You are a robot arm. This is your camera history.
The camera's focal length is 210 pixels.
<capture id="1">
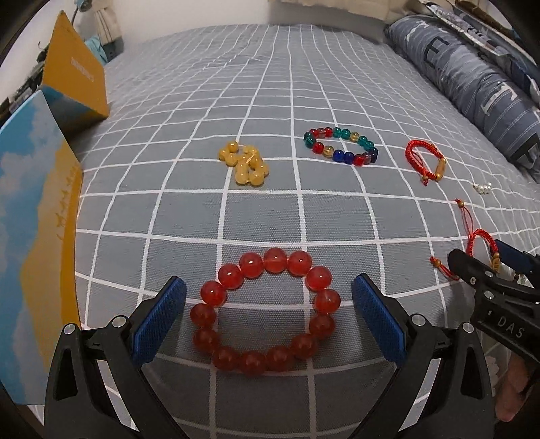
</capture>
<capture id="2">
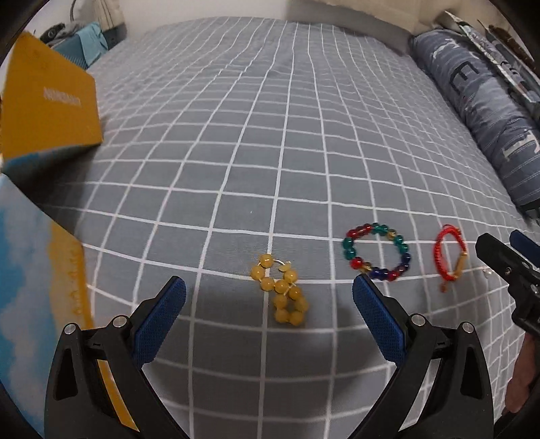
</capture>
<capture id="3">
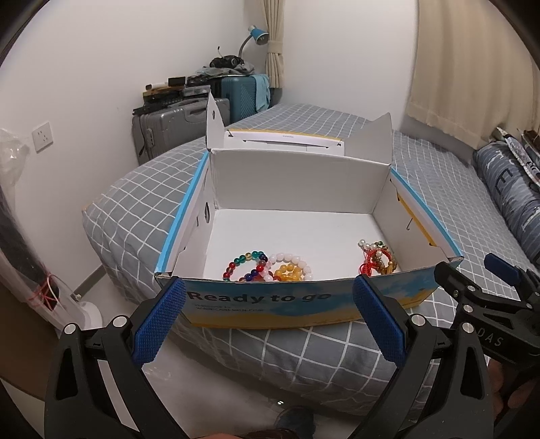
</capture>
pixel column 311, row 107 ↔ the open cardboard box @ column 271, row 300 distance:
132.2 centimetres
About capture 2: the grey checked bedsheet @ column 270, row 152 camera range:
21.8 centimetres
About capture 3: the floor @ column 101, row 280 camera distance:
79.6 centimetres
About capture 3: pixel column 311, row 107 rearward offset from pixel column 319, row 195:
80.3 centimetres
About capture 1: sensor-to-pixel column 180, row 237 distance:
12.2 centimetres
